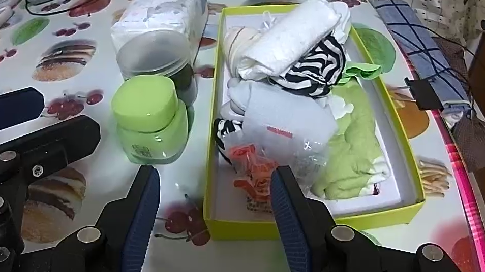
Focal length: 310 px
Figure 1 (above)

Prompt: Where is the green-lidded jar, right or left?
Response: left

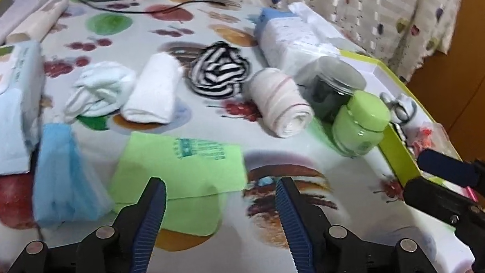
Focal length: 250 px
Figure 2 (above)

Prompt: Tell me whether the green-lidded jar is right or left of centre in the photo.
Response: right

